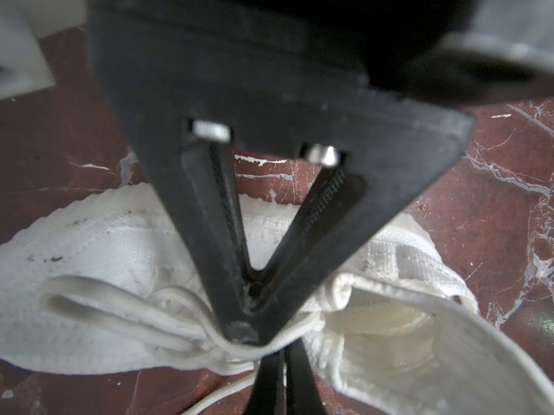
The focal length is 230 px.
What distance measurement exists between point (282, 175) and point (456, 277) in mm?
101

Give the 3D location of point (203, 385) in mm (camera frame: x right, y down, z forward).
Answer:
(-50, 113, 162)

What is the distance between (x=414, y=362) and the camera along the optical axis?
0.317 feet

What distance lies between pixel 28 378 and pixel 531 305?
36.0 cm

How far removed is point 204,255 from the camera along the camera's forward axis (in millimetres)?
62

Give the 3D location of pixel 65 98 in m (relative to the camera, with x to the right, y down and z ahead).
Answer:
(-0.114, -0.055, 0.130)

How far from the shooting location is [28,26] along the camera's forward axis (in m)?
0.066

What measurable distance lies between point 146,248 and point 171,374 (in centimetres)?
9.8

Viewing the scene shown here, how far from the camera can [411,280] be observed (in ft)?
0.298

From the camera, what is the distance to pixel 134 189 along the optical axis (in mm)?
126

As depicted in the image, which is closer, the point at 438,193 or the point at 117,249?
the point at 117,249

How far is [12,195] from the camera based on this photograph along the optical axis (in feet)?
0.442

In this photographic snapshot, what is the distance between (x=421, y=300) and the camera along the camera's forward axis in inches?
3.01

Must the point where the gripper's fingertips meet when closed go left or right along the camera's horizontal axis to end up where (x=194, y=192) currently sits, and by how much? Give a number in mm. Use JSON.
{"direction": "left", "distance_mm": 21}

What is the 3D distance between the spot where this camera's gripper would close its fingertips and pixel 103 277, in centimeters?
9.3

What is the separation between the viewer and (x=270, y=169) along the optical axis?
0.477 feet

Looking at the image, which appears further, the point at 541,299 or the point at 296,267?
the point at 541,299

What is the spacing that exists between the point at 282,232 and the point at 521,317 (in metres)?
0.218

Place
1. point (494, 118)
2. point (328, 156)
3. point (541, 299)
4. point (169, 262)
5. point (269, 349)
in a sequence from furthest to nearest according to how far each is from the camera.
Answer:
point (541, 299) → point (494, 118) → point (169, 262) → point (269, 349) → point (328, 156)

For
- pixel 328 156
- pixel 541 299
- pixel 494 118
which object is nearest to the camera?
pixel 328 156

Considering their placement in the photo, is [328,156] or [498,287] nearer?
[328,156]

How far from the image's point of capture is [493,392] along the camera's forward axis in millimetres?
71

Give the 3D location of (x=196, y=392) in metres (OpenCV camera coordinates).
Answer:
(-0.055, 0.118, 0.162)

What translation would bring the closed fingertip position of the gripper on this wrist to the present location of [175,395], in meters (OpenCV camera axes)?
(-0.071, 0.068, 0.066)

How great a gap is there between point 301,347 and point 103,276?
0.102 meters

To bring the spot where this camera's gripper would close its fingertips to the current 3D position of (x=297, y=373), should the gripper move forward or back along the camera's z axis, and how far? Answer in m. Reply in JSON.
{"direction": "back", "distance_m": 0.026}

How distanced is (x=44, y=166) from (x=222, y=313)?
13.8 centimetres
